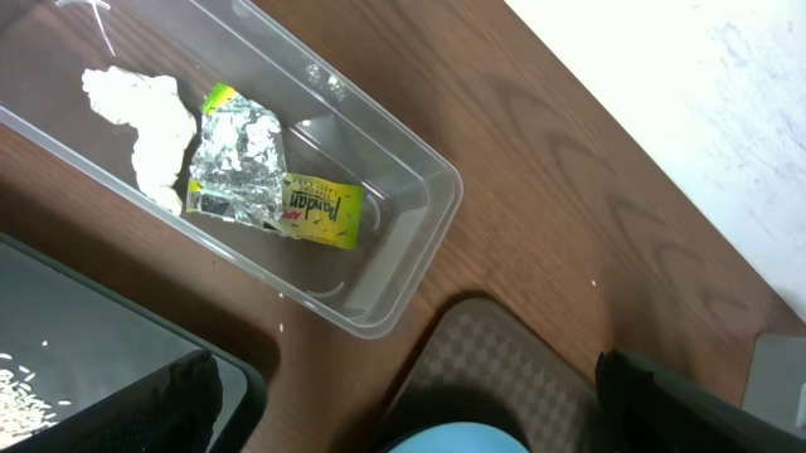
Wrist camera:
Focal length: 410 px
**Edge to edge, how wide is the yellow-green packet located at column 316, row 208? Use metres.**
0.063

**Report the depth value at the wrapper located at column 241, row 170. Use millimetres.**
298

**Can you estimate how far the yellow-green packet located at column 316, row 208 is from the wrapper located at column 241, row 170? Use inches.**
2.5

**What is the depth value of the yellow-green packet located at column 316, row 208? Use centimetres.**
33.0

